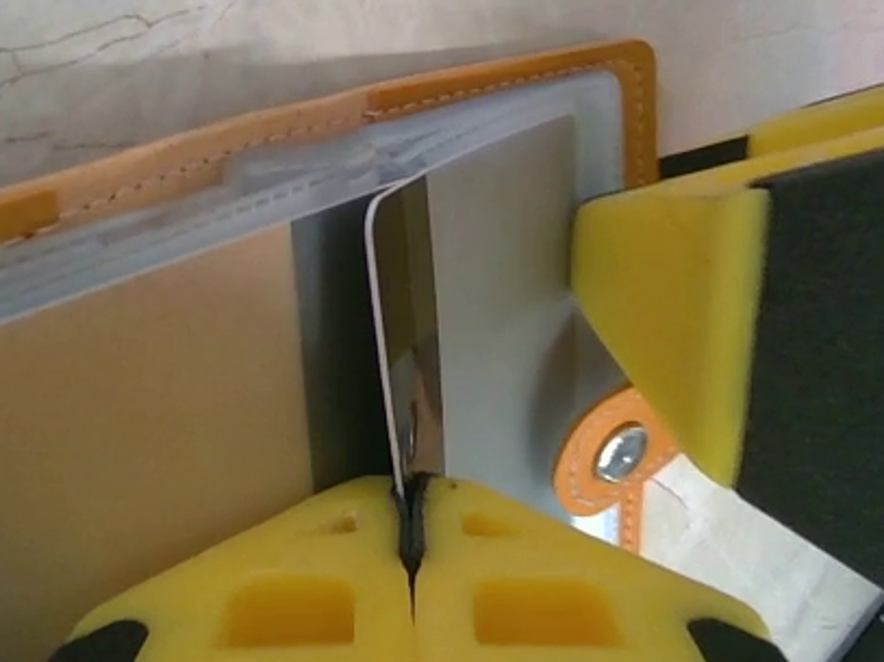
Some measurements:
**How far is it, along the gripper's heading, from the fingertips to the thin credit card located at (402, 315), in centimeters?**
Approx. 1.7 cm

